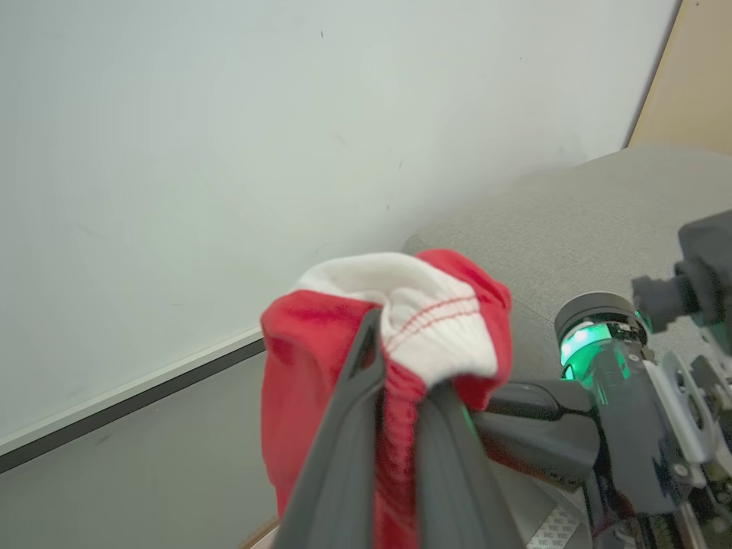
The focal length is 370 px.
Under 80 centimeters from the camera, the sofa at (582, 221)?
yes
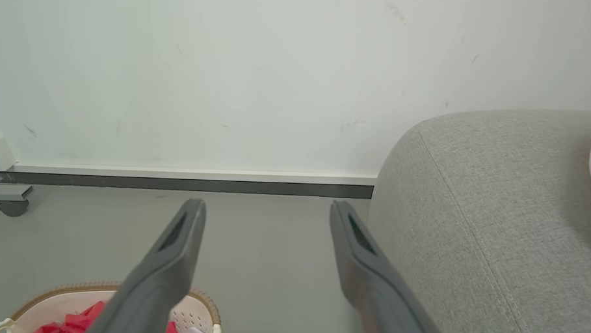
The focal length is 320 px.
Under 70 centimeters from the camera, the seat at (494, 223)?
yes
